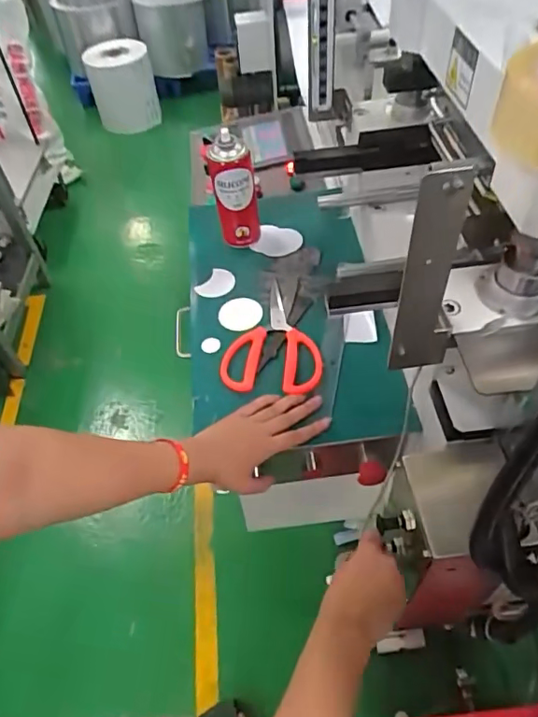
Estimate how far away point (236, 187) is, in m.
0.770
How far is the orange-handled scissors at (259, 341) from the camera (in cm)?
73.5
